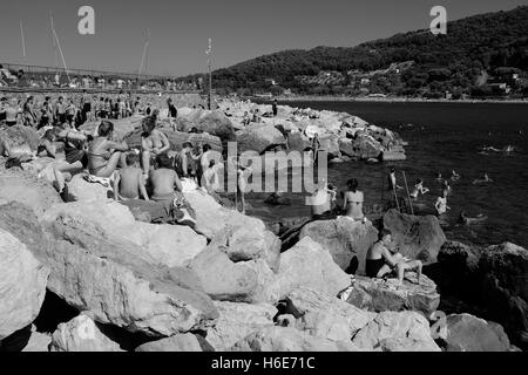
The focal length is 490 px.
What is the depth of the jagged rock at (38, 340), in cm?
524.6
